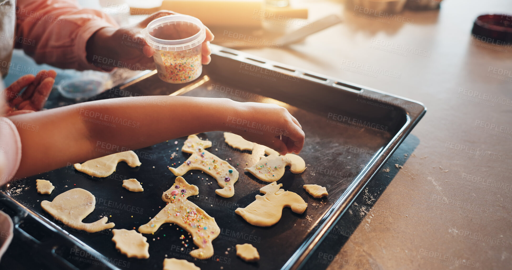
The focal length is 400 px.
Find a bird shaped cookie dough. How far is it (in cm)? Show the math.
Location: (271, 205)
Edges: (240, 215), (300, 196)
Span in pixels = √((300 − 240)² + (215 − 196)²) = 63 px
Actual span ≈ 6.4 cm
Depth = focal length × actual span / span in pixels = 400 × 6.4 / 63 = 40.6 cm
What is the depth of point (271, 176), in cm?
44.6
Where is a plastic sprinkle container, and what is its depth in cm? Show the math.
Location: (176, 46)
Edges: (170, 15), (183, 82)
Span in pixels = √((183 − 170)² + (82 − 15)²) = 68 px
Actual span ≈ 7.9 cm
Depth = focal length × actual span / span in pixels = 400 × 7.9 / 68 = 46.5 cm
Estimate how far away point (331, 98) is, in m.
0.531
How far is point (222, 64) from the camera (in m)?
0.592
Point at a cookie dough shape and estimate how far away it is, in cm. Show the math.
Location: (186, 218)
Edges: (164, 192), (212, 254)
Span in pixels = √((212 − 164)² + (254 − 192)²) = 78 px
Actual span ≈ 7.8 cm
Depth = focal length × actual span / span in pixels = 400 × 7.8 / 78 = 40.0 cm
